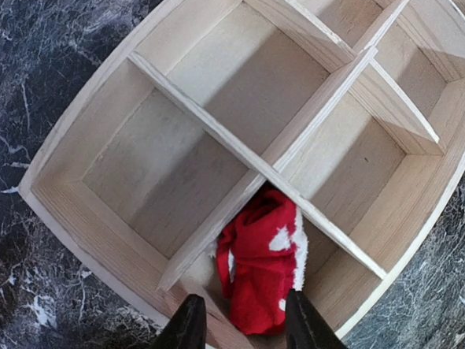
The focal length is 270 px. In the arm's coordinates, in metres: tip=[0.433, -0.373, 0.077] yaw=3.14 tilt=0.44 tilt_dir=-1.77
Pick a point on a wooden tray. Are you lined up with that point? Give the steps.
Wooden tray: pixel (337, 87)
Spot straight below the gripper: (238, 267)
Error right in the image: about 0.041 m
Error up in the image: about 0.081 m
Image right, in the arm's axes = (cos(yaw), sin(yaw)) = (cos(3.14), sin(3.14)) = (-1.000, 0.002)
Image up, in the arm's axes = (-sin(yaw), cos(yaw)) = (-0.002, -1.000)
Move = error right * image right + error up * image up = 0.041 * (-1.000, 0.002) + 0.081 * (-0.002, -1.000) = (-0.041, -0.081) m
New position = tip + move = (0.433, -0.373) + (-0.041, -0.081) = (0.392, -0.454) m
Length of the move = sqrt((-0.041)^2 + (-0.081)^2) = 0.091 m
Lined up (within 0.02 m)? 0.091 >= 0.02, so no
